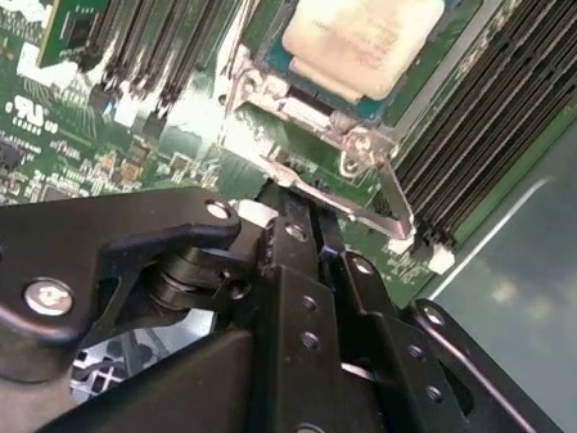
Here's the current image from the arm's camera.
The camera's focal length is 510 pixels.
The camera is separated from the point at column 39, row 4 by 17.2 cm.
In this image, the depth of the silvery cpu cover at column 296, row 106 is roughly 18.7 cm.
From the lens, the point at column 131, row 62 is about 17.8 cm away.
The distance between the lens and the point at column 342, row 326 is 11.0 cm.
